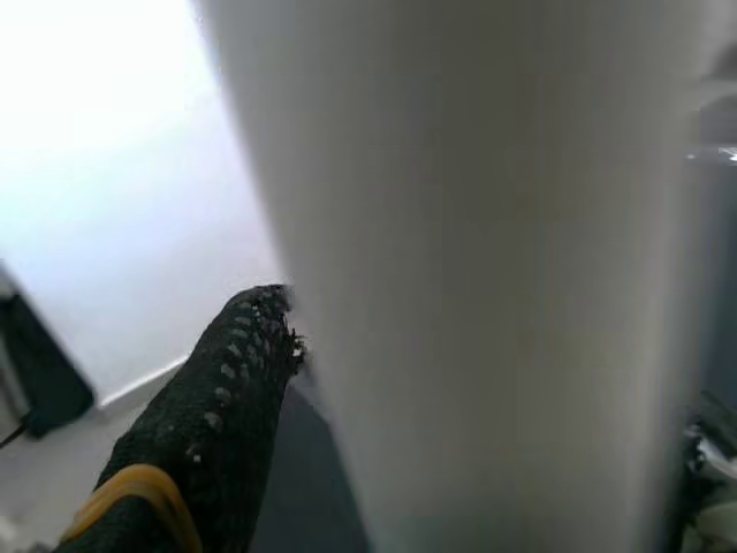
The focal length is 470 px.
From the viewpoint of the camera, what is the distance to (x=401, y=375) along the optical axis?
6.8cm

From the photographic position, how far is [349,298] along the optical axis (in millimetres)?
65

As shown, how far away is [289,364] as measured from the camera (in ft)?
0.270

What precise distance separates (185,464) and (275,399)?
1.8 cm

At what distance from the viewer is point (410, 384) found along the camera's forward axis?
67 mm

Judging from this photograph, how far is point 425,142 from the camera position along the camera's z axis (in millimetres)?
48

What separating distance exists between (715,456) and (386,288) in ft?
0.171

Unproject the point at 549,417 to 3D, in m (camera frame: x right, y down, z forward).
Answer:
(0.024, 0.019, 0.062)

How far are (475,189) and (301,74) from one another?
0.033 meters

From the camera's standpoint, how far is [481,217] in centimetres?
5.0

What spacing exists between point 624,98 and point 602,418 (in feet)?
0.135

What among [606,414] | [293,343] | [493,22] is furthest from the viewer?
[293,343]

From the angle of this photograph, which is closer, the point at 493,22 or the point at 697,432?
the point at 493,22

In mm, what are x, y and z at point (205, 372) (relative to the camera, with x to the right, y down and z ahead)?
(-24, 14, 67)

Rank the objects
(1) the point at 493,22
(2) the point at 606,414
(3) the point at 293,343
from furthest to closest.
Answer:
1. (3) the point at 293,343
2. (2) the point at 606,414
3. (1) the point at 493,22

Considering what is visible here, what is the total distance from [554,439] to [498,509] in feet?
0.055

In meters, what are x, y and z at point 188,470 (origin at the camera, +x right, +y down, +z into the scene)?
(-0.022, 0.024, 0.057)

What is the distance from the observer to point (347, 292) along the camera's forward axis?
0.213 feet

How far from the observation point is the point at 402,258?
57 millimetres

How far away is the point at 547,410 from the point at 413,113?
0.042 metres

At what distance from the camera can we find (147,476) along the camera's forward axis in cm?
5.6

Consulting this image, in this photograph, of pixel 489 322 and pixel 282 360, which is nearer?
pixel 489 322

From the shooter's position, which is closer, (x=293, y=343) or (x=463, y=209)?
(x=463, y=209)
